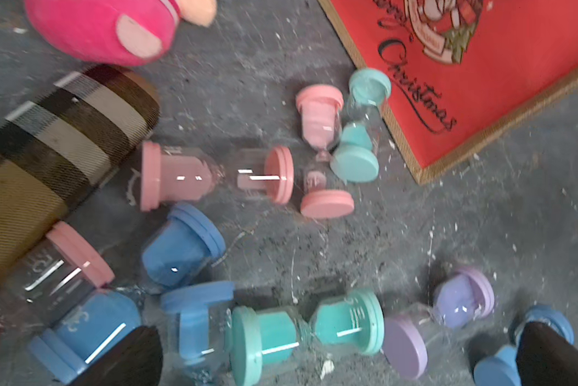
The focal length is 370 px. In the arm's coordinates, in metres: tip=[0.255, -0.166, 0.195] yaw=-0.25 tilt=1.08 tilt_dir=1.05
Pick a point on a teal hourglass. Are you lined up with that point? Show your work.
Teal hourglass: pixel (306, 335)
Where the gripper would land, going straight down: (212, 369)
Offset right in the picture ≈ 0.063 m
Offset up in the picture ≈ 0.022 m
Picture right, in the arm's axes = (cos(yaw), sin(yaw)) = (cos(-0.25), sin(-0.25)) = (0.969, -0.247)
Picture up, in the arm's axes = (-sin(yaw), cos(yaw)) = (0.247, 0.969)
Move = offset right × picture right + offset up × picture up = 0.063 × (0.969, -0.247) + 0.022 × (0.247, 0.969) = (0.066, 0.006) m
New position = tip + move = (0.255, -0.166) + (0.066, 0.006) = (0.321, -0.160) m
Length of the move = √(0.066² + 0.006²) = 0.066 m
Lined up (within 0.02 m)? 0.066 ≥ 0.02, so no
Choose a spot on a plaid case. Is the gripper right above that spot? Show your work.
Plaid case: pixel (7, 192)
Where the gripper would land, going straight down: (212, 369)
Offset right in the picture ≈ -0.128 m
Offset up in the picture ≈ 0.076 m
Picture right, in the arm's axes = (cos(yaw), sin(yaw)) = (cos(-0.25), sin(-0.25)) = (0.969, -0.247)
Picture up, in the arm's axes = (-sin(yaw), cos(yaw)) = (0.247, 0.969)
Move = offset right × picture right + offset up × picture up = -0.128 × (0.969, -0.247) + 0.076 × (0.247, 0.969) = (-0.105, 0.105) m
New position = tip + move = (0.255, -0.166) + (-0.105, 0.105) = (0.150, -0.061) m
Length of the move = √((-0.105)² + 0.105²) = 0.148 m
Lined up (within 0.02 m)? 0.148 ≥ 0.02, so no
